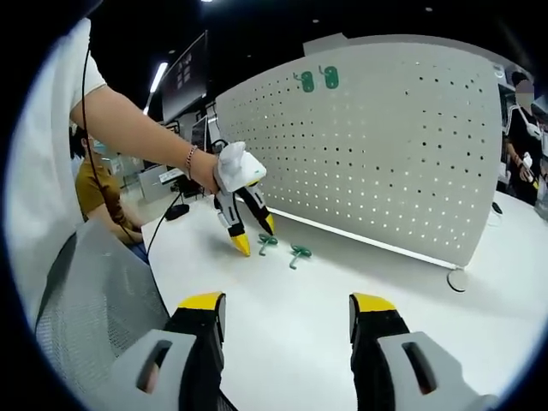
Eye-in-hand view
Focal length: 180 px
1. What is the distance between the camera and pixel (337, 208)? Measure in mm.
360
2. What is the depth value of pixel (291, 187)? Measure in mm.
427
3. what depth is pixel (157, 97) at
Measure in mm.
3000
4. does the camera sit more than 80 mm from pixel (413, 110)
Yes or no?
Yes
